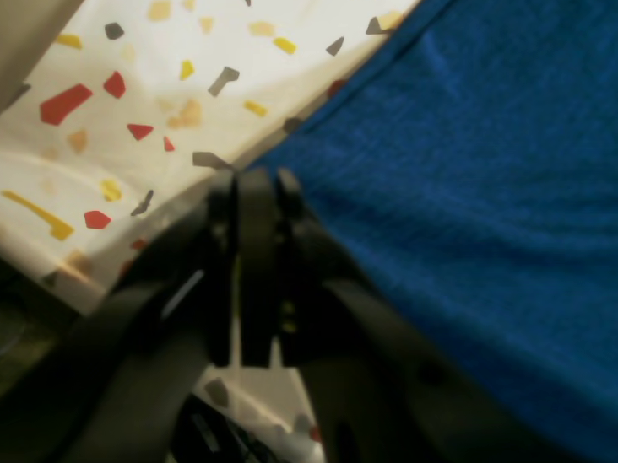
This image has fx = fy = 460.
Q: Find the difference in distance from the camera, point column 13, row 185 versus point column 353, row 401. In metres, please. Use a full sentence.
A: Relative to point column 353, row 401, point column 13, row 185 is further back by 0.082 meters.
Q: Along the viewing direction, how far away is the t-shirt at column 545, row 170 (metres)? Use a full sentence.
A: In this image, the depth of the t-shirt at column 545, row 170 is roughly 0.207 meters.
Q: What's the length of the vector from the t-shirt at column 545, row 170 to point column 2, row 16 (metres)? Use a full sentence.
A: The straight-line distance between the t-shirt at column 545, row 170 and point column 2, row 16 is 0.240 meters.
Q: Which is nearest the camera out of point column 286, row 13 and point column 123, row 329? Use a full sentence.
A: Between point column 123, row 329 and point column 286, row 13, the nearer to the camera turns out to be point column 123, row 329.
Q: Say the depth of point column 432, row 335. In metres, please. Use a full sentence.
A: Relative to the camera, point column 432, row 335 sits at a depth of 0.189 meters.
Q: Guess how far point column 75, row 83 is from the lens. In metres, please. Use a full sentence.
A: Point column 75, row 83 sits 0.170 meters from the camera.
